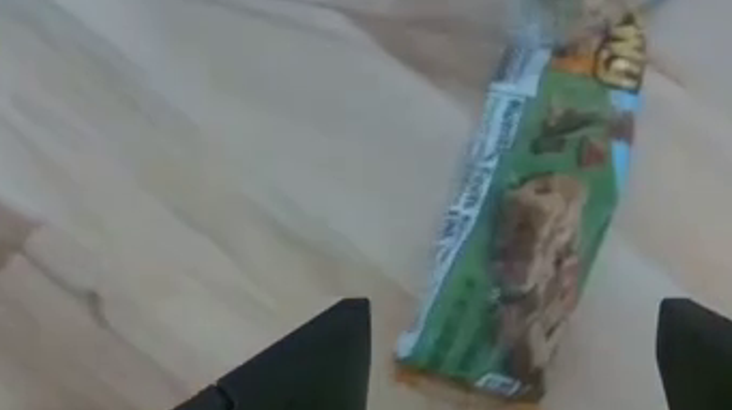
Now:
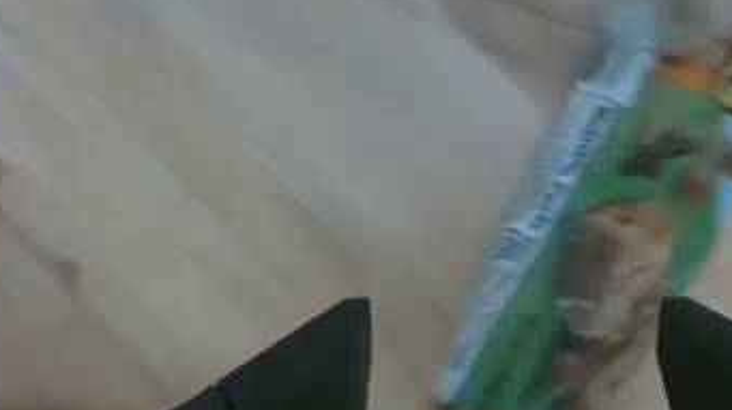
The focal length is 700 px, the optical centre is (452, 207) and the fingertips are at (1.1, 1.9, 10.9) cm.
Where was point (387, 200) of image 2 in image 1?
[347, 206]
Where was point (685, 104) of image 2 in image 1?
[577, 87]
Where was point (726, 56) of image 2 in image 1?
[601, 43]
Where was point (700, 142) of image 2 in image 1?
[593, 116]
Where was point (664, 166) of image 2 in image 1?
[567, 140]
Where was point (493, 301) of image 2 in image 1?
[439, 273]
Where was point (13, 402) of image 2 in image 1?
out of view
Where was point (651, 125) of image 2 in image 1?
[553, 109]
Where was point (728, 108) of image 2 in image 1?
[610, 85]
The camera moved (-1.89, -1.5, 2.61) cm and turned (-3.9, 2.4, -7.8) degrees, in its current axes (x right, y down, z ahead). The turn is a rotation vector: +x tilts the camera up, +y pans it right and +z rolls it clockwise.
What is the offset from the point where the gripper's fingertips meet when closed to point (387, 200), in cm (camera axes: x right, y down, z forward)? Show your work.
Same point in image 1: (347, 206)
Lens distortion: small
Without the rotation = (347, 206) rotated by (3.9, -2.4, 7.8) degrees = (321, 142)
Parallax in x = 321 − 387 = -66 px
Pixels from centre = 321 − 452 = -131 px
Depth = (focal length × move right − pixels from centre × move ahead) ÷ parallax = (700 × (-1.89) − (-131) × 2.61) ÷ (-66) = (-1323 − (-341.91)) ÷ (-66) = -981.09 ÷ (-66) = 14.9 cm
Right of the camera = (x − centre x) × depth ÷ focal length = (387 − 452) × 14.9 ÷ 700 = -1.4 cm
Down from the camera = (y − centre y) × depth ÷ focal length = (200 − 207) × 14.9 ÷ 700 = -0.1 cm
Offset = (right, down, depth) − fingertips = (-1.4, -0.1, 14.9) − (1.1, 1.9, 10.9) = (-2.5, -2.0, 4.0) cm
Between the fingers? no
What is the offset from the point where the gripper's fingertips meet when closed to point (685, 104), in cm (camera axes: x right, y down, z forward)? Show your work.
Same point in image 1: (577, 87)
Lens distortion: small
Without the rotation = (577, 87) rotated by (3.9, -2.4, 7.8) degrees = (567, 55)
Parallax in x = 567 − 685 = -118 px
Pixels from centre = 567 − 452 = 115 px
Depth = (focal length × move right − pixels from centre × move ahead) ÷ parallax = (700 × (-1.89) − 115 × 2.61) ÷ (-118) = (-1323 − 300.15) ÷ (-118) = -1623.15 ÷ (-118) = 13.8 cm
Right of the camera = (x − centre x) × depth ÷ focal length = (685 − 452) × 13.8 ÷ 700 = 4.6 cm
Down from the camera = (y − centre y) × depth ÷ focal length = (104 − 207) × 13.8 ÷ 700 = -2.0 cm
Offset = (right, down, depth) − fingertips = (4.6, -2.0, 13.8) − (1.1, 1.9, 10.9) = (3.5, -3.9, 2.9) cm
Between the fingers? no
